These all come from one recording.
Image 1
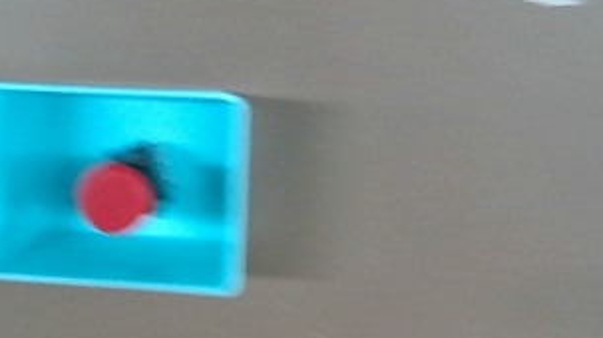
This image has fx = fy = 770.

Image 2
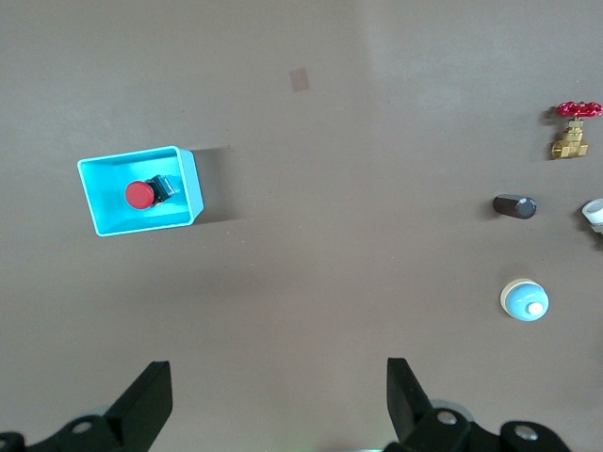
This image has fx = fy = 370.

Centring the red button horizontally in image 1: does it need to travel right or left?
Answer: right
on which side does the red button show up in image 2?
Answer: left
